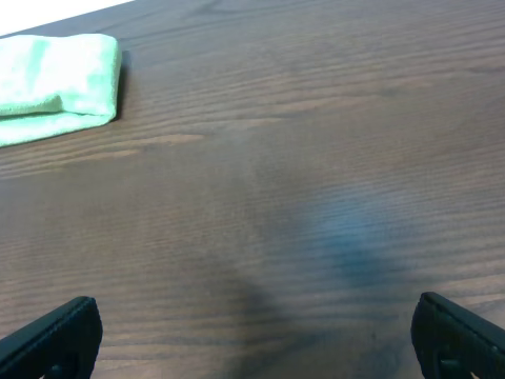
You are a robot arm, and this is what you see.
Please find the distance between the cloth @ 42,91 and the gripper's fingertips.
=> 34.9 centimetres
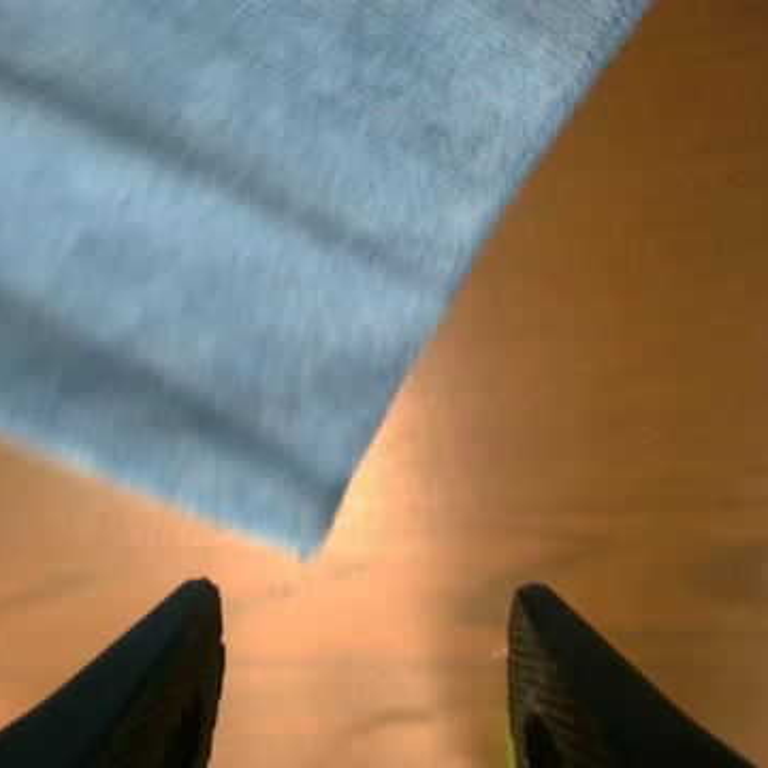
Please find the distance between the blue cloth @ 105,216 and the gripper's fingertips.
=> 14.6 centimetres
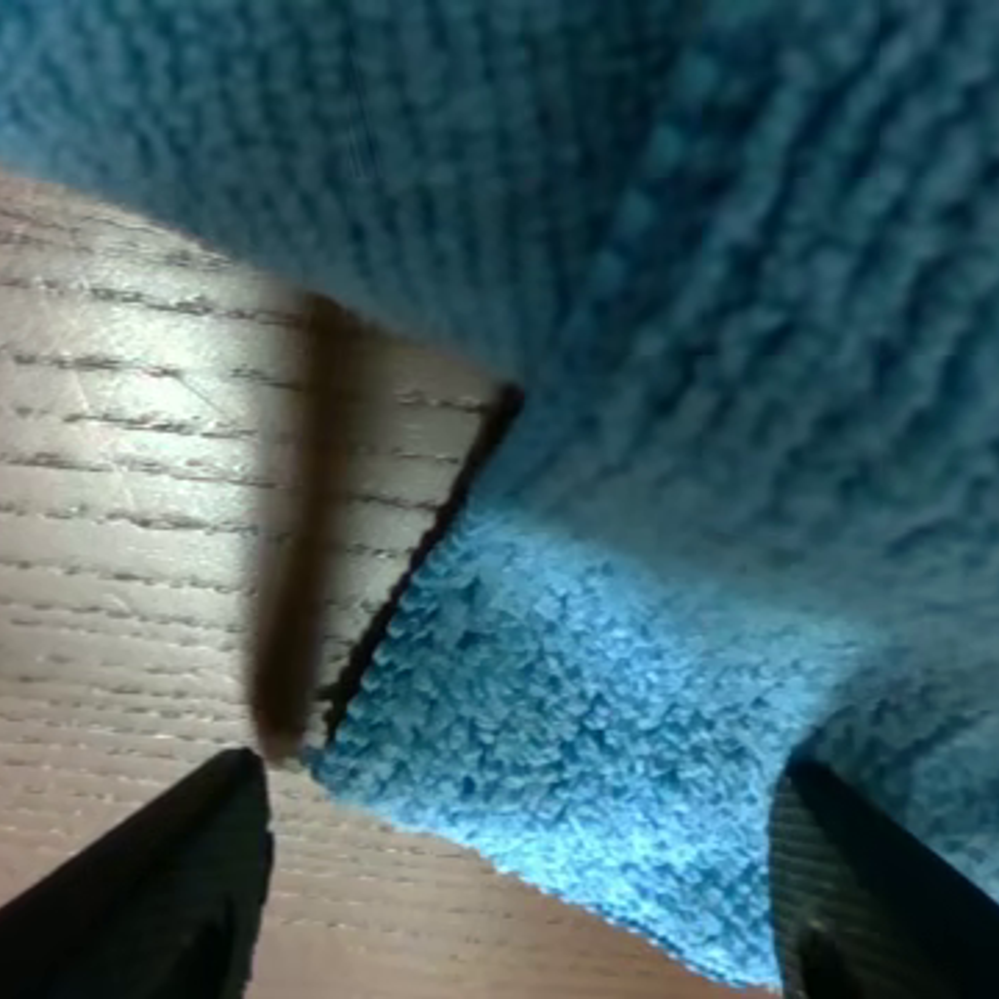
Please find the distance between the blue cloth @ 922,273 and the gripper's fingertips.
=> 6.7 centimetres
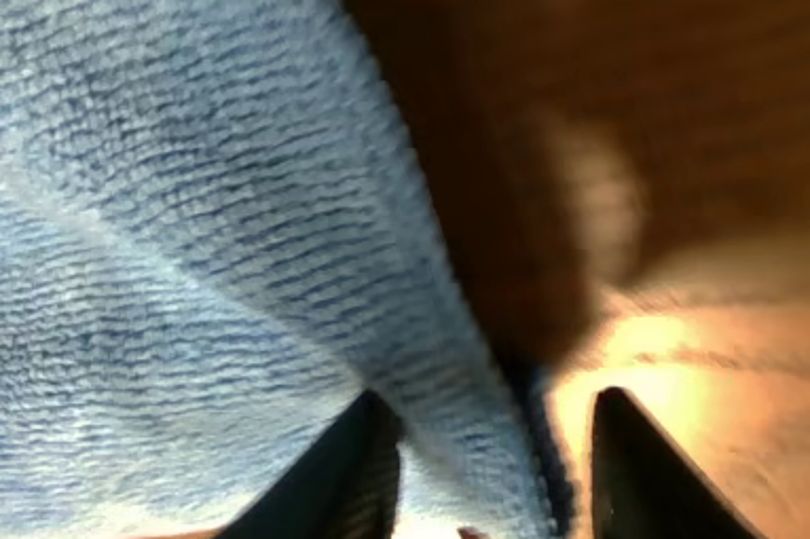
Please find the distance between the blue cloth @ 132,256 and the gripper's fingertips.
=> 6.8 centimetres
